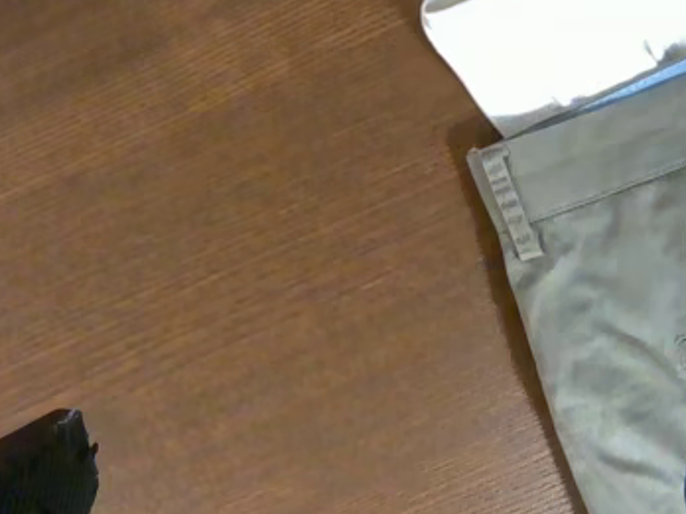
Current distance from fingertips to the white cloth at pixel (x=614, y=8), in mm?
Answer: 231 mm
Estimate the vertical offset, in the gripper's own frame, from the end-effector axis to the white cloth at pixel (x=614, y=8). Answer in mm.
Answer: up 38 mm
